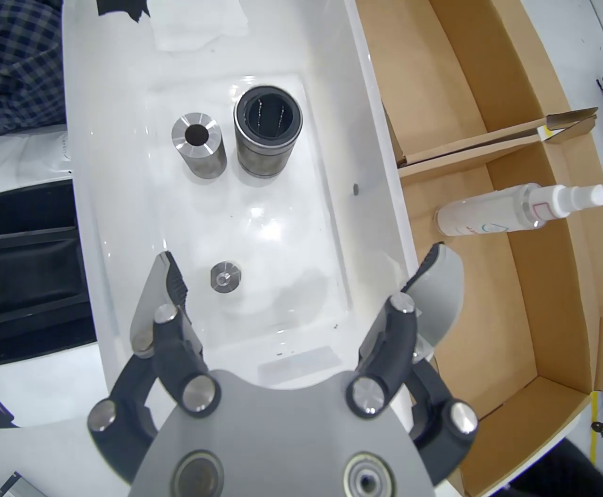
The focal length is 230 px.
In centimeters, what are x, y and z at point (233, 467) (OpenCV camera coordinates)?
(-1.5, 4.7, 4.7)

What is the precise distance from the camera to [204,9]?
149 mm

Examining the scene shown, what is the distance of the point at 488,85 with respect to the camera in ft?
0.879

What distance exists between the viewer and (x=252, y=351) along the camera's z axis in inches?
8.97

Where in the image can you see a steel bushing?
(198,145)

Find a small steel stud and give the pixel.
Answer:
[225,276]

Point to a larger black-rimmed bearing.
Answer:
(267, 130)

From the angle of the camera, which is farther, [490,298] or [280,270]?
[490,298]

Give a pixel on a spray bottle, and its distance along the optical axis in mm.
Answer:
(501, 216), 196 mm

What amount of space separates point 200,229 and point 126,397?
0.544ft

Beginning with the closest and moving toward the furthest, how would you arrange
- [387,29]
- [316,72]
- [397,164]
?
[397,164] < [316,72] < [387,29]

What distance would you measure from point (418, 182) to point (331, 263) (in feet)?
0.466

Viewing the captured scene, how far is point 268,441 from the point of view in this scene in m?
0.051

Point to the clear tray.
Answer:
(283, 224)

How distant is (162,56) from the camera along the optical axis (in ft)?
0.591

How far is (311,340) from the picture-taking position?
0.787 ft

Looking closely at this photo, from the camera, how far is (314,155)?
243 millimetres

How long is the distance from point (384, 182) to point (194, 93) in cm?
21.0

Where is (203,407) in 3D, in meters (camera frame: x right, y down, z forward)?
(-0.024, 0.038, 0.053)

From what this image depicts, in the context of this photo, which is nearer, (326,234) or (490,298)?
(326,234)

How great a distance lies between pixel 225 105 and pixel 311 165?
0.359ft

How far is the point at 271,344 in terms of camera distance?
9.14 inches
